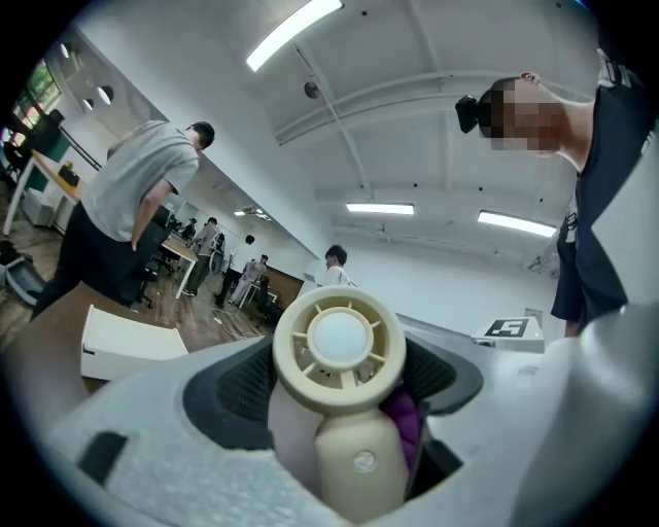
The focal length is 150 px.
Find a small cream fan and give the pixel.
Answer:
(339, 354)

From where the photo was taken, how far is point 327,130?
2.06 m

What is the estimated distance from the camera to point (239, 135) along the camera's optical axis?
199.5 cm

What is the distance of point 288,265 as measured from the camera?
16.213 ft

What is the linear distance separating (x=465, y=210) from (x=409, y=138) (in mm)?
1569

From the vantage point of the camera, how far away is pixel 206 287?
3364 millimetres

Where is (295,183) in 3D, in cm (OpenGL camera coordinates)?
(-88.5, 169.4, -316.9)

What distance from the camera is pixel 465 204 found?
211.4cm

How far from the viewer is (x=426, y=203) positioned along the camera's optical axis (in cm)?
255.0

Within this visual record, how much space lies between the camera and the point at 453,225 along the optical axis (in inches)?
102.77

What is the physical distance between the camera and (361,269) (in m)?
3.79

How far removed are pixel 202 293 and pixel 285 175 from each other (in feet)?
10.36

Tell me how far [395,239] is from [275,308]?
332.7cm

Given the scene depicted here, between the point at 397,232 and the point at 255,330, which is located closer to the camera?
the point at 255,330

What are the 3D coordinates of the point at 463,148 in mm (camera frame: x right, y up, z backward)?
(1763, 1537, -1485)

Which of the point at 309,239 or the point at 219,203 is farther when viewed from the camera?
the point at 219,203

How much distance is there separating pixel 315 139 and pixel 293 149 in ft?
2.45

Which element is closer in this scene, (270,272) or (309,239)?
(309,239)
